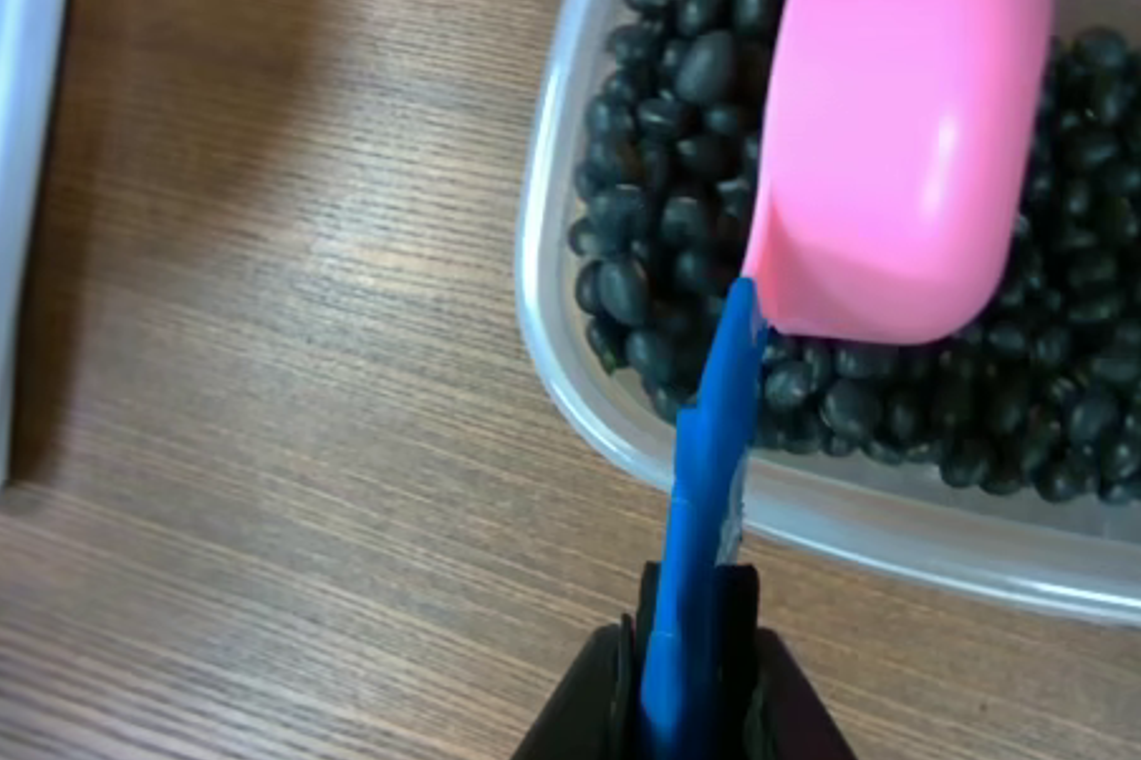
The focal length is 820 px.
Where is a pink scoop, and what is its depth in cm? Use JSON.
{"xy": [912, 44], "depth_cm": 11.7}
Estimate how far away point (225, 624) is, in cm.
23.5
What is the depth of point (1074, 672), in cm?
19.6
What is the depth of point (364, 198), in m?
0.224
